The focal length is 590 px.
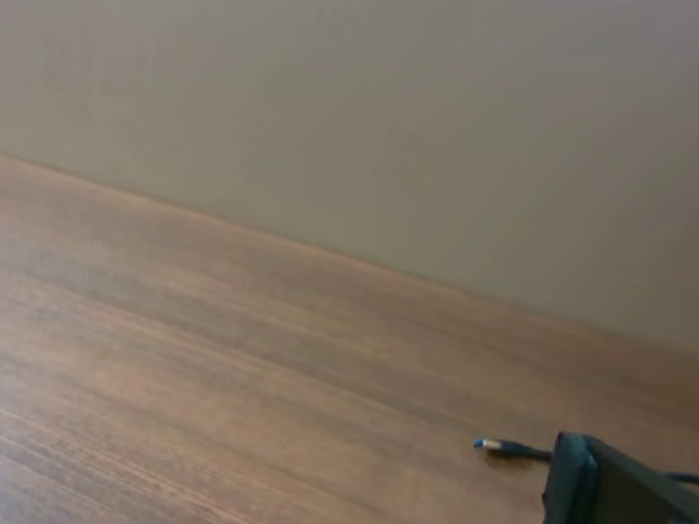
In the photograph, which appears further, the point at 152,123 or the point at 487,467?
the point at 152,123

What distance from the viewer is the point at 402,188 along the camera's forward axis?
0.619 metres

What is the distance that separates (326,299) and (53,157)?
1.383 ft

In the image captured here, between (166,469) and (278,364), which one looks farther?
(278,364)

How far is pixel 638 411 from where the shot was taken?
502 millimetres

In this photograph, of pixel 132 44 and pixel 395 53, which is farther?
pixel 132 44

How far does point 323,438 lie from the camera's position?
38.5 cm

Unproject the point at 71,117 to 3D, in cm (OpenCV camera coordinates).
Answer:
(-34.2, -17.7, 67.7)

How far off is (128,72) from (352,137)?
27.0 cm

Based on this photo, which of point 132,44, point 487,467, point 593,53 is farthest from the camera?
point 132,44

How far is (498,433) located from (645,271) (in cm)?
26.5

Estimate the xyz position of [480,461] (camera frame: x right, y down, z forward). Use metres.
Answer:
(0.085, 0.132, 0.401)

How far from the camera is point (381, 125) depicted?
0.599 m

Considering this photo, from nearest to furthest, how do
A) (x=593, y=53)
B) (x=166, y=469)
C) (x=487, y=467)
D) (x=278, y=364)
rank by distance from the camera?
(x=166, y=469) → (x=487, y=467) → (x=278, y=364) → (x=593, y=53)

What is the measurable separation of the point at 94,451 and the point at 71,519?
0.155 ft

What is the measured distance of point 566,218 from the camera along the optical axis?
0.593 meters

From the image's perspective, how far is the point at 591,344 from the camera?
589 millimetres

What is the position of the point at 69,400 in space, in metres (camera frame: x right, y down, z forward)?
(-0.180, 0.089, 0.358)

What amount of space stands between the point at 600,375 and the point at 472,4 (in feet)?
1.150

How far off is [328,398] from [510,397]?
151mm

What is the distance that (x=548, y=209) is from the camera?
59.4cm

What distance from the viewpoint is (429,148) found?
59.7 cm

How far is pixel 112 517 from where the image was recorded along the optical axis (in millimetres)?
292
